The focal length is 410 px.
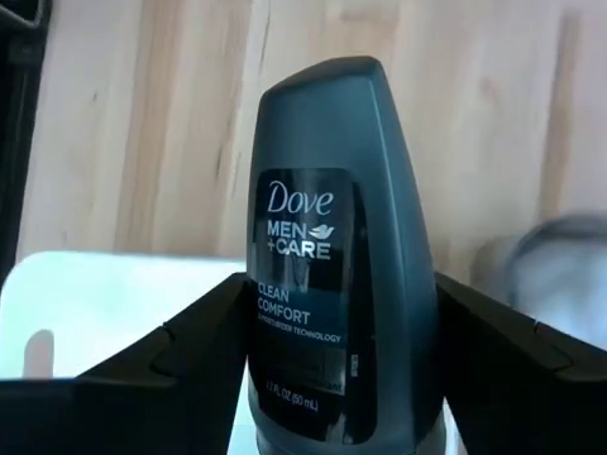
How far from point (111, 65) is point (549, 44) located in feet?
0.868

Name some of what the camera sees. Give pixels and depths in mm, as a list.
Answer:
- dark grey Dove tube (339, 240): 80 mm

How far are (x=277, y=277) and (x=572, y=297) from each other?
0.481ft

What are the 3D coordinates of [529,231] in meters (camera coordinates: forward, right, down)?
(0.223, 0.123, 0.002)

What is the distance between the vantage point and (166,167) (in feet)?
0.847

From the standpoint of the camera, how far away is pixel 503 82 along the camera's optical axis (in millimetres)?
227

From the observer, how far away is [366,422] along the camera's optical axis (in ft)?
0.263

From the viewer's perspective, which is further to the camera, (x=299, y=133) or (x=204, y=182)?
(x=204, y=182)

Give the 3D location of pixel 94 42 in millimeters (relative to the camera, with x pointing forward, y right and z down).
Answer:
(269, -138, -122)

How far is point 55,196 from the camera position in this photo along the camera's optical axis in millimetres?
270

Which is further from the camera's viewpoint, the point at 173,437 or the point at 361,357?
the point at 361,357

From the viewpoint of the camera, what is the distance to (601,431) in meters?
0.050

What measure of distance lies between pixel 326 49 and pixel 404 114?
6.0 cm

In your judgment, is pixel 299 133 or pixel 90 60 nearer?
pixel 299 133

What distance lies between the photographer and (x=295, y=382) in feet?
0.279

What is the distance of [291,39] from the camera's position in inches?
9.75

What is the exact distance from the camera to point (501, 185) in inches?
8.90

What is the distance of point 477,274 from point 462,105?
0.313ft
